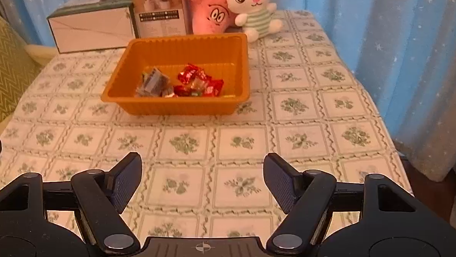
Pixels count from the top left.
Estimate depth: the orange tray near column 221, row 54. 65.0 centimeters or so.
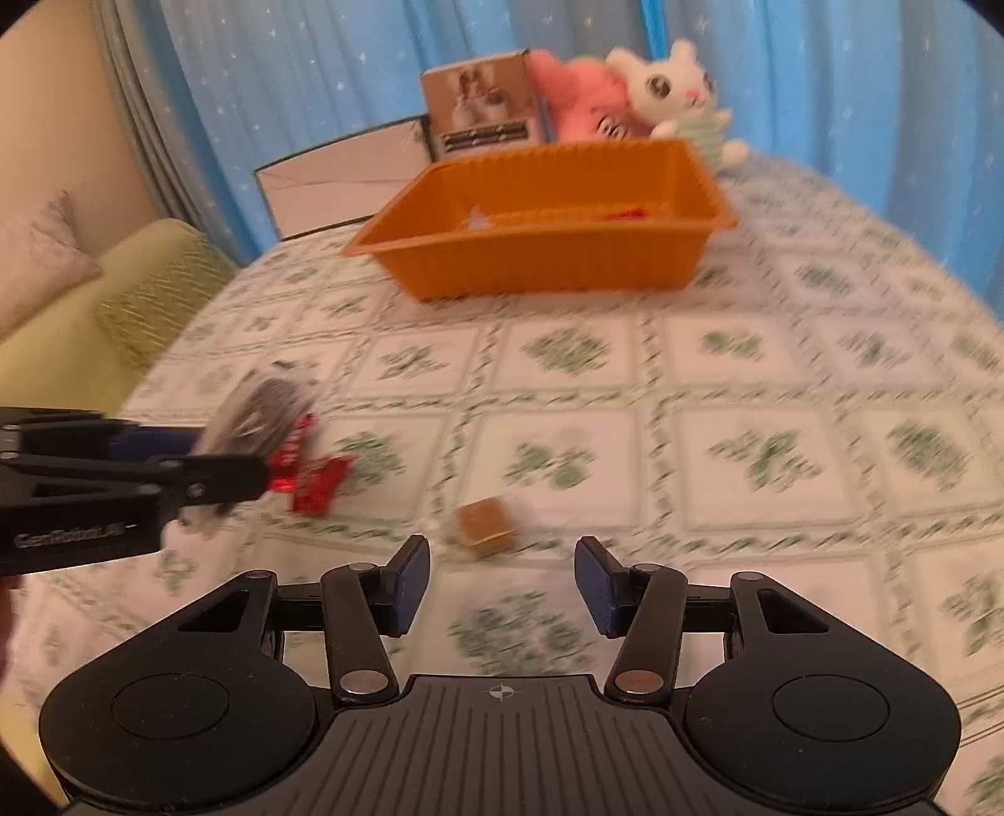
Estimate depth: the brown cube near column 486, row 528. 18.5 centimeters or so.
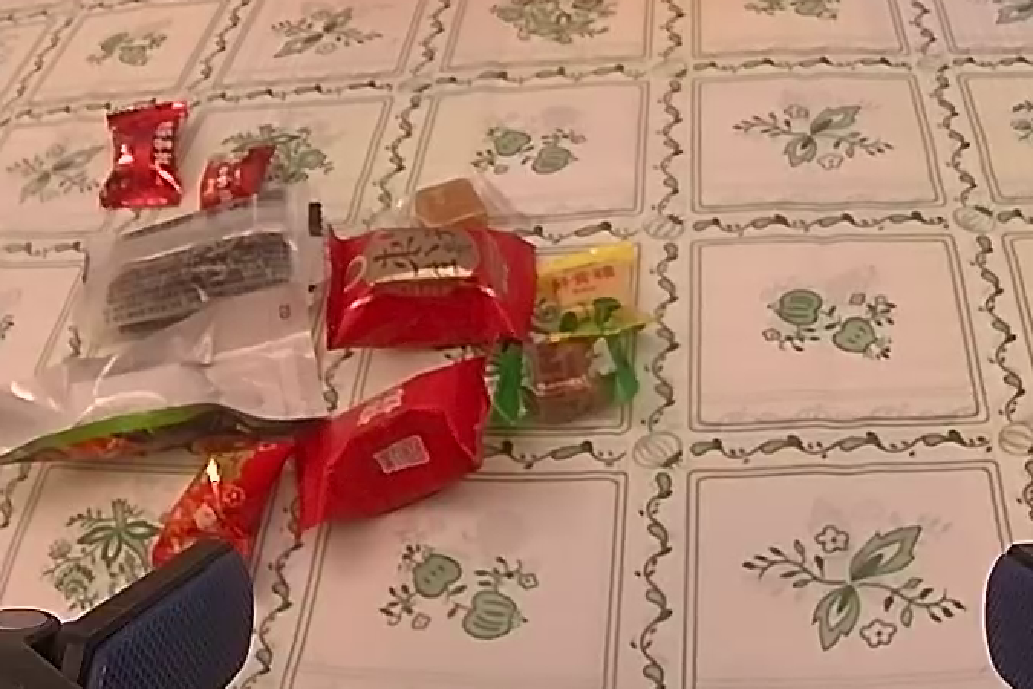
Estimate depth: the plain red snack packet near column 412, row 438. 29.6 centimeters or so.
